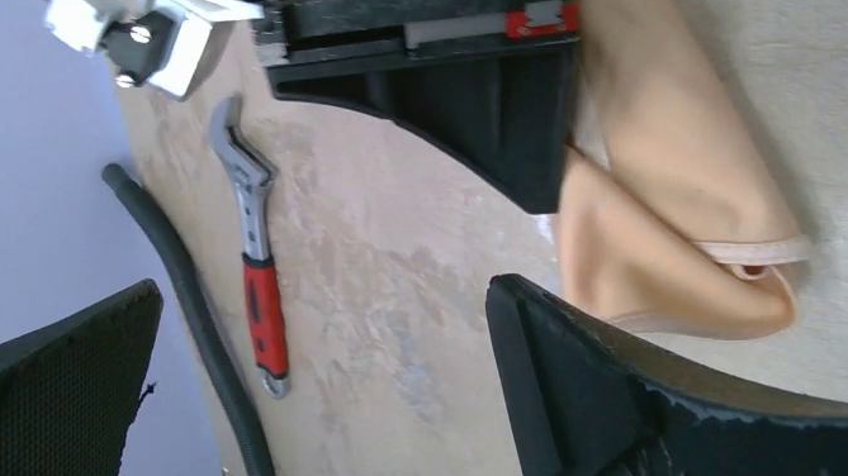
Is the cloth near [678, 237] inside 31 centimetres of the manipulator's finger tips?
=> Yes.
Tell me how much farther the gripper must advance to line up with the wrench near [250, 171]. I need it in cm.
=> 19.0 centimetres.
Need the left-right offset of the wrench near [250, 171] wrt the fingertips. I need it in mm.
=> 69 millimetres to the left.
